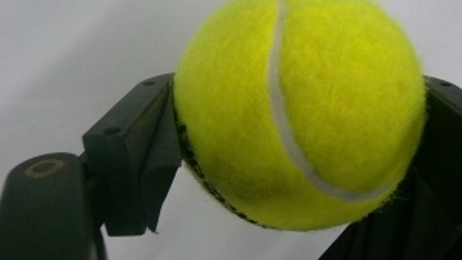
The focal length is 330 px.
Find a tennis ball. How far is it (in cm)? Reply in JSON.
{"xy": [299, 90], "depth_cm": 7.0}
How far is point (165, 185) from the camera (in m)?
0.09
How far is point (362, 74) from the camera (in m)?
0.07
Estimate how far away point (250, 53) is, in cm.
7.2
